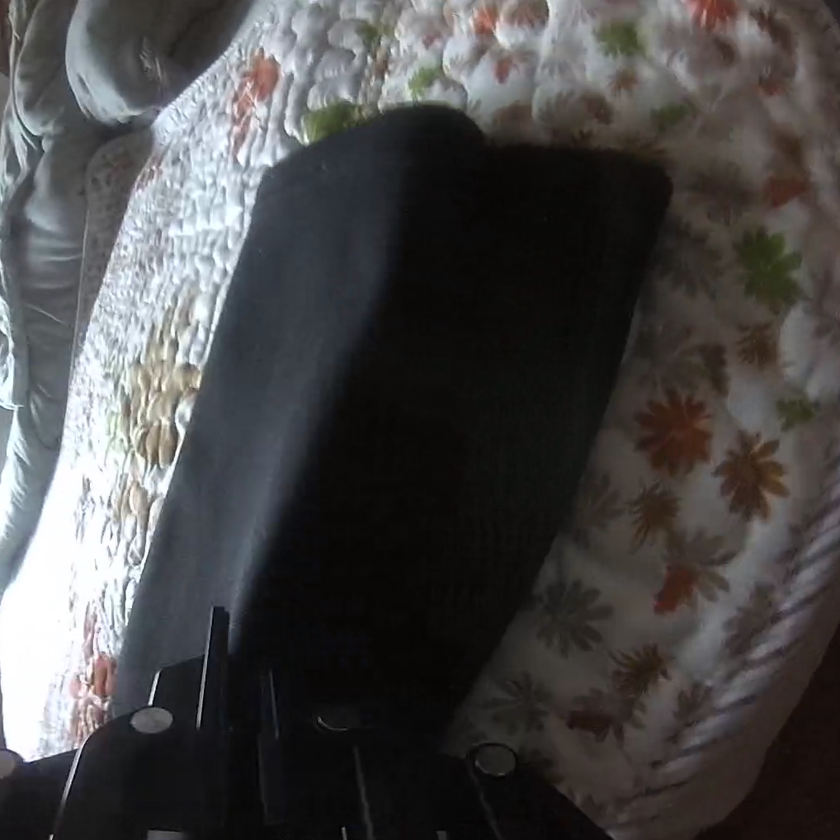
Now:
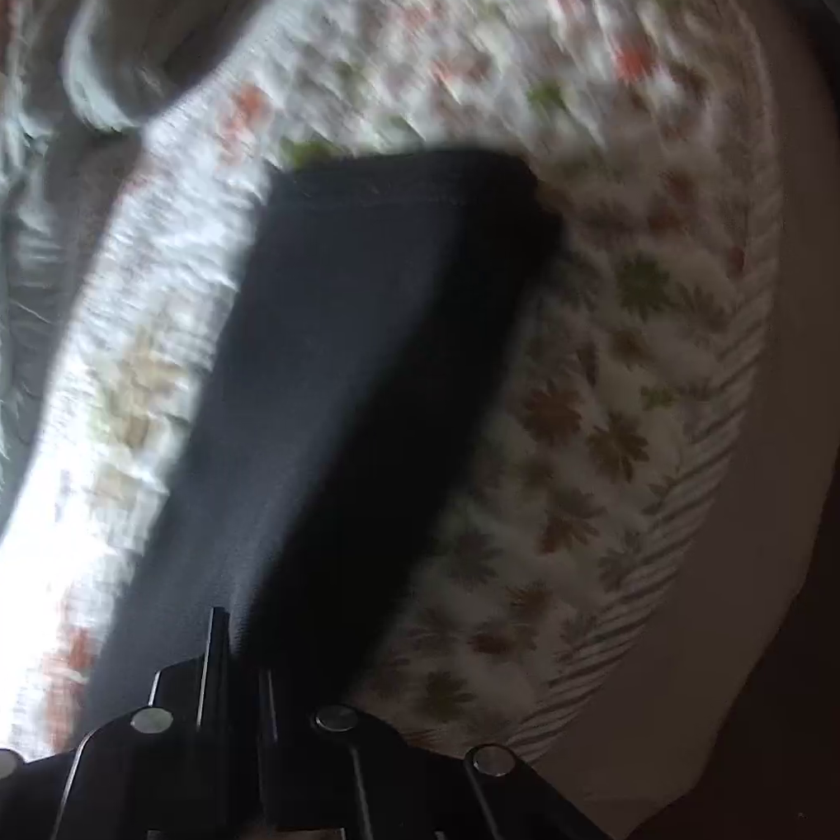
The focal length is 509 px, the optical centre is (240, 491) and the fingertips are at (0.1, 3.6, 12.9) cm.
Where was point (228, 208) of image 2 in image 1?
[242, 188]
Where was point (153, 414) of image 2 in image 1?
[167, 418]
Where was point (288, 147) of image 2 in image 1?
[308, 115]
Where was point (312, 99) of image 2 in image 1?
[330, 62]
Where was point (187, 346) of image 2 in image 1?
[201, 343]
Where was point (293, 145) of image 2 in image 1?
[313, 113]
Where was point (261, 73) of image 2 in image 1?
[269, 42]
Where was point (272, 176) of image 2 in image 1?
[290, 148]
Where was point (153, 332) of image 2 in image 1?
[165, 329]
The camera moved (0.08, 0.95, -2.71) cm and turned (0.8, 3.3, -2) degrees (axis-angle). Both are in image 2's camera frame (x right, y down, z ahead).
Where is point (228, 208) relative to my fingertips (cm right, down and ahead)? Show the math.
Match in image 1: (242, 188)
Lens distortion: too large to triangulate
Depth ≈ 20.8 cm
Right of the camera ≈ -0.5 cm
Down from the camera ≈ -13.0 cm
Offset = (right, down, depth) - fingertips = (-0.5, -13.0, 20.8) - (0.1, 3.6, 12.9) = (-0.6, -16.6, 7.9) cm
Between the fingers? no
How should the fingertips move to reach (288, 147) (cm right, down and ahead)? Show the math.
Match in image 1: (308, 115)
Lens distortion: too large to triangulate
Depth ≈ 17.5 cm
Right of the camera ≈ 2.0 cm
Down from the camera ≈ -14.3 cm
Offset = (right, down, depth) - fingertips = (2.0, -14.3, 17.5) - (0.1, 3.6, 12.9) = (1.9, -17.9, 4.6) cm
Between the fingers? no
